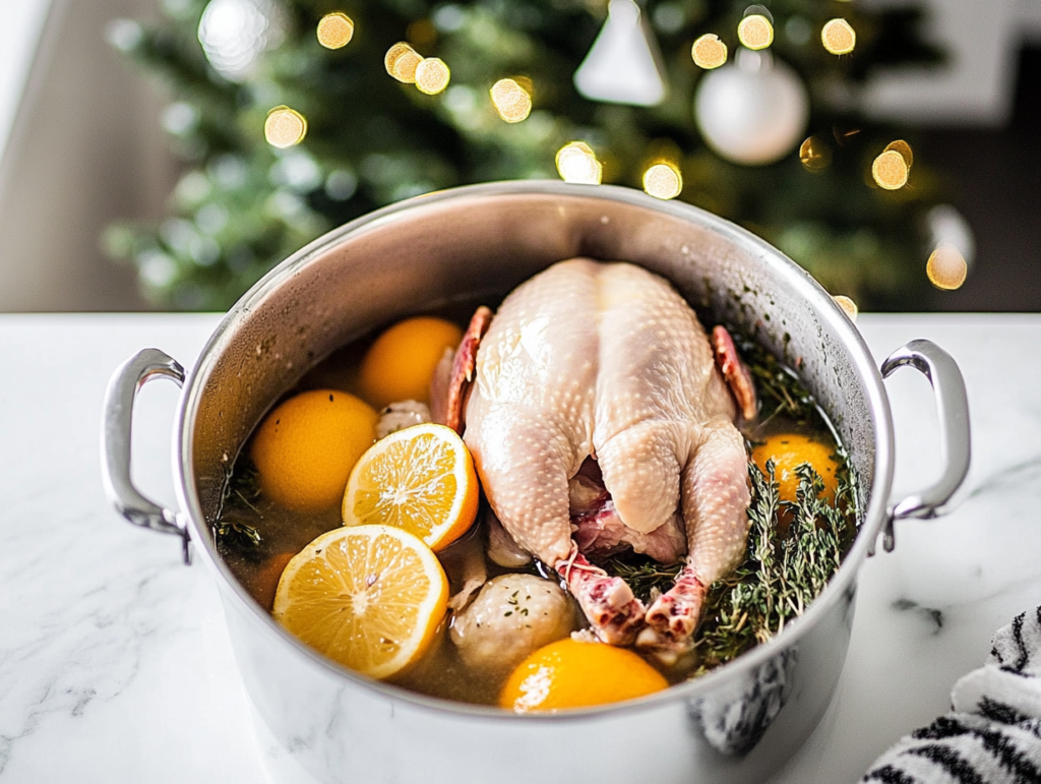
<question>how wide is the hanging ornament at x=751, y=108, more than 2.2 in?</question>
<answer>Yes.</answer>
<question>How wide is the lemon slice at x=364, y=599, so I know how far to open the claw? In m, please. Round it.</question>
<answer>0.07</answer>
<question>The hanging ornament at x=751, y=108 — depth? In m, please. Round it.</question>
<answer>1.04</answer>
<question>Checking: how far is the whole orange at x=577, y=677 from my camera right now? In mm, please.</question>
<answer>656</answer>
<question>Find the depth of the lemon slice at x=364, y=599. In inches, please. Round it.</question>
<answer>27</answer>
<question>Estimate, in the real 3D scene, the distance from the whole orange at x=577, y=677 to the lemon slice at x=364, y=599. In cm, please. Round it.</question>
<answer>10</answer>
